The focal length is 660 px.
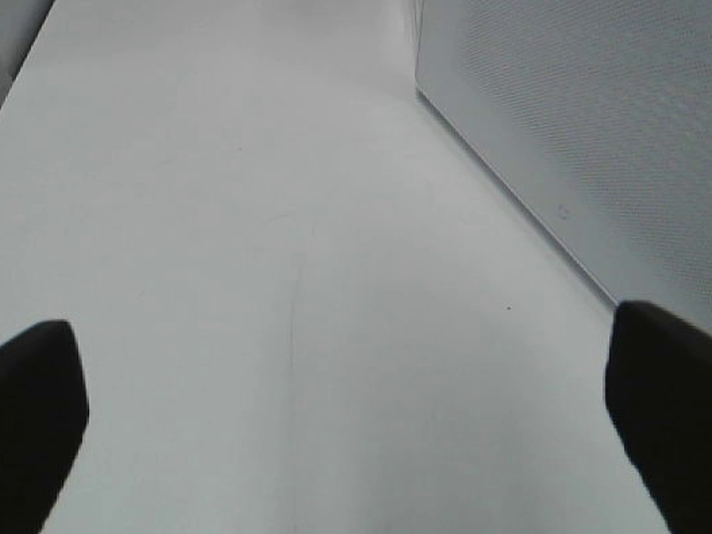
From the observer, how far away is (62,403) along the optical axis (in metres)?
0.114

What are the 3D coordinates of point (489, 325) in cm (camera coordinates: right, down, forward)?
(8.2, 3.6, 41.7)

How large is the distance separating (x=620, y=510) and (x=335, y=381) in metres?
0.162

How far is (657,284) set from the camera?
1.212 ft

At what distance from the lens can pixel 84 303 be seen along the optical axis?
16.72 inches

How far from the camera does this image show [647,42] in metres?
0.309

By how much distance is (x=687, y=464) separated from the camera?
0.103m

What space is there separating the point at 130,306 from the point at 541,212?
0.899ft

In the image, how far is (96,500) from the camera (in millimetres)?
356

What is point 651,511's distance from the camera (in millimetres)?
355

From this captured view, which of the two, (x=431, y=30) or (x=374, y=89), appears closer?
(x=431, y=30)

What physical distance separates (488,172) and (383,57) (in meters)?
0.155

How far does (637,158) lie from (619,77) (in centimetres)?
4.3

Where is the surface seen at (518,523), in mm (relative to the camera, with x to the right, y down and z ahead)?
(82, 129, 351)

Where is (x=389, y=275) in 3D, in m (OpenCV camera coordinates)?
(0.022, 0.005, 0.438)

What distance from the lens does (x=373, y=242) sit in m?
0.453

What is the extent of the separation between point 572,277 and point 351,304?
14.4cm

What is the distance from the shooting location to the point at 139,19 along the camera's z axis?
602 mm

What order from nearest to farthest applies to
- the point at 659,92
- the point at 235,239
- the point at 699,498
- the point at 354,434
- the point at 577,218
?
1. the point at 699,498
2. the point at 659,92
3. the point at 354,434
4. the point at 577,218
5. the point at 235,239

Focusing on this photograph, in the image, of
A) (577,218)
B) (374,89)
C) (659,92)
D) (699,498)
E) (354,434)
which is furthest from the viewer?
(374,89)

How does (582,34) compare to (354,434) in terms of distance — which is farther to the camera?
(354,434)

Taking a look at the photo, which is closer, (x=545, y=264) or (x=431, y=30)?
(x=545, y=264)

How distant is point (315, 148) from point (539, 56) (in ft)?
0.614
